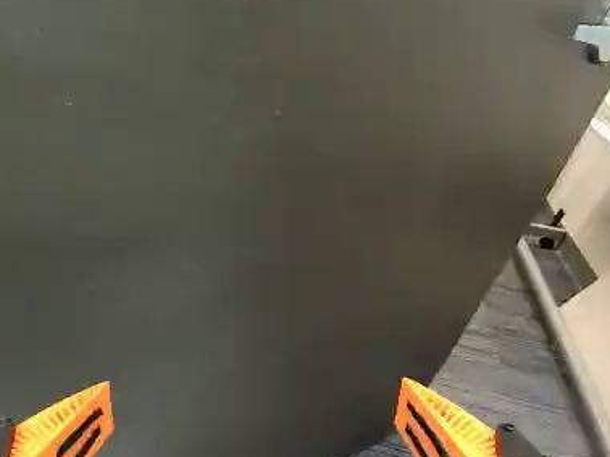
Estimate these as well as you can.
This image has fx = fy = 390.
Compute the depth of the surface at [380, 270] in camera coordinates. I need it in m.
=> 0.604
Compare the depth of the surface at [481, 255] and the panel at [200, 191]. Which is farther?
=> surface at [481, 255]
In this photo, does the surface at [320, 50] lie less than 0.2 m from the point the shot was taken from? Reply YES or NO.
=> NO
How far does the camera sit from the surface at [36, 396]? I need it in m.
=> 0.366
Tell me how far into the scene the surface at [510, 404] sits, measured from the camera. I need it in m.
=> 1.280
